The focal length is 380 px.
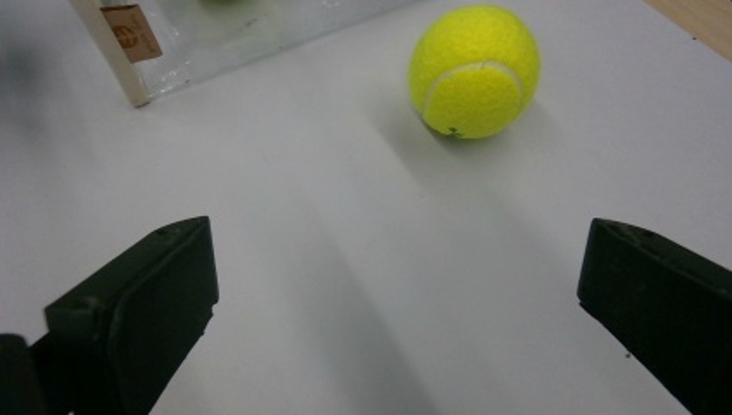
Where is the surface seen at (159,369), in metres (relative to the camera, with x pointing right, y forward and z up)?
(-0.036, 0.066, -0.029)

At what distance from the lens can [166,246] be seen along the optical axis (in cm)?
7.2

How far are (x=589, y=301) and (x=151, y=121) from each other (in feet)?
0.79

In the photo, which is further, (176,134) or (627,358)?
(176,134)

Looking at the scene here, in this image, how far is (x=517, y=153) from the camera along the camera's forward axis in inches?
8.62

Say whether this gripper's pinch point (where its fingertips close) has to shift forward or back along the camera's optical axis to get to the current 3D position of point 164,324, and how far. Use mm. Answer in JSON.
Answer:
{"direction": "back", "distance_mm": 45}

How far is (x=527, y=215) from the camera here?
202 mm

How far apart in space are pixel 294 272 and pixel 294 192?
0.04 m

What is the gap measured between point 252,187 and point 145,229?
59mm

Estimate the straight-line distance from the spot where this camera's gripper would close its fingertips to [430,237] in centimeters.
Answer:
8.8

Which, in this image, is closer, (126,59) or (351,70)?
(126,59)

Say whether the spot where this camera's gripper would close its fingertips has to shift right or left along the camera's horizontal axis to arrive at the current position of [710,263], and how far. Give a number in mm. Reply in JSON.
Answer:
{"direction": "right", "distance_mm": 54}

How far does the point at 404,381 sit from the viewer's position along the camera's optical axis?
16.7 cm

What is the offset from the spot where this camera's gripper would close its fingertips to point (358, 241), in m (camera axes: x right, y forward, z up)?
(-0.012, 0.082, -0.011)

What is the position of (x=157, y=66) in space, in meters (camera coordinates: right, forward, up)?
(-0.136, 0.244, 0.092)

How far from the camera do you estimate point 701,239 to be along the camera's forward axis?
19.7 centimetres

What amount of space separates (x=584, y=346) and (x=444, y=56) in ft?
0.49

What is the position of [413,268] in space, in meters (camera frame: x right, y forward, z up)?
(0.024, 0.189, -0.031)

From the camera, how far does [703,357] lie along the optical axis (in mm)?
63

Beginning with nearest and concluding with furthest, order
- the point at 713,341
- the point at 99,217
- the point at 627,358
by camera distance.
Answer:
the point at 713,341 → the point at 627,358 → the point at 99,217

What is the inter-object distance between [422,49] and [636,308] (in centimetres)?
15.1

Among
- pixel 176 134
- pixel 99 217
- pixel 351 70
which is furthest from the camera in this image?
pixel 351 70

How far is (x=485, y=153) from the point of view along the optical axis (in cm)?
21.9

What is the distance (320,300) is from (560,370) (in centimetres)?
11.5

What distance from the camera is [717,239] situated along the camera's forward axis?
0.648 feet

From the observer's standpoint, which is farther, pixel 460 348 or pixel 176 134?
pixel 176 134

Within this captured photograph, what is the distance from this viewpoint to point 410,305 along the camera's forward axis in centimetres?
18.1
